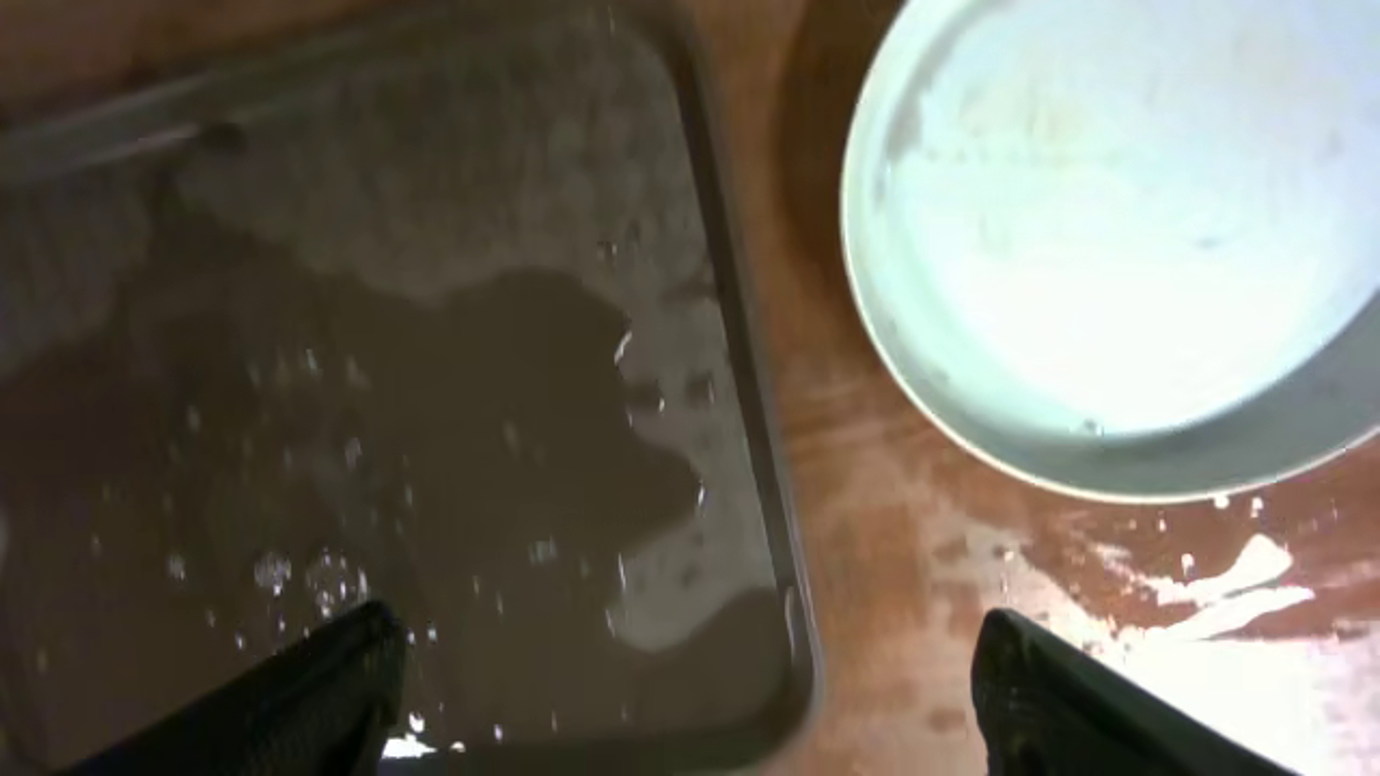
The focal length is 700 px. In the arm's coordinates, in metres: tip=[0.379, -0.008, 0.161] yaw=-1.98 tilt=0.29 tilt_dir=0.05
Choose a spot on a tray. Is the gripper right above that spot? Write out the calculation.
Tray: pixel (380, 373)
Where the gripper would land: (748, 405)
Error right in the image ≈ -0.146 m
Error up in the image ≈ 0.008 m
Image right, in the arm's axes = (cos(yaw), sin(yaw)) = (cos(-1.98), sin(-1.98)) = (-0.398, -0.917)
Image up, in the arm's axes = (-sin(yaw), cos(yaw)) = (0.917, -0.398)
Move = error right × image right + error up × image up = -0.146 × (-0.398, -0.917) + 0.008 × (0.917, -0.398) = (0.065, 0.131) m
Target = tip + move = (0.379, -0.008) + (0.065, 0.131) = (0.444, 0.123) m
Distance to move = √(0.065² + 0.131²) = 0.146 m
Lined up (within 0.02 m)? 0.146 ≥ 0.02, so no
